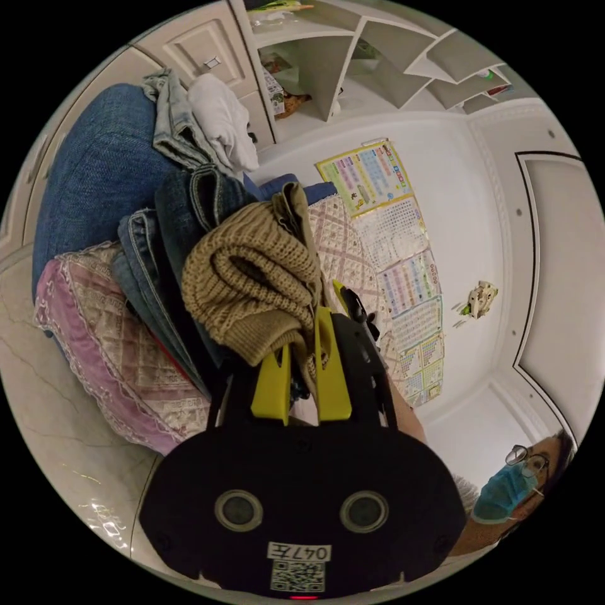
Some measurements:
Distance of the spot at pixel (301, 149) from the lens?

approx. 2.20 m

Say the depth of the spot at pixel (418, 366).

approx. 3.89 m

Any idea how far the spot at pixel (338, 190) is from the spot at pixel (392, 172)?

approx. 1.07 m

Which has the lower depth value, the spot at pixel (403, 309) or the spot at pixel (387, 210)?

the spot at pixel (387, 210)

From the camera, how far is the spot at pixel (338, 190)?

approx. 2.46 m

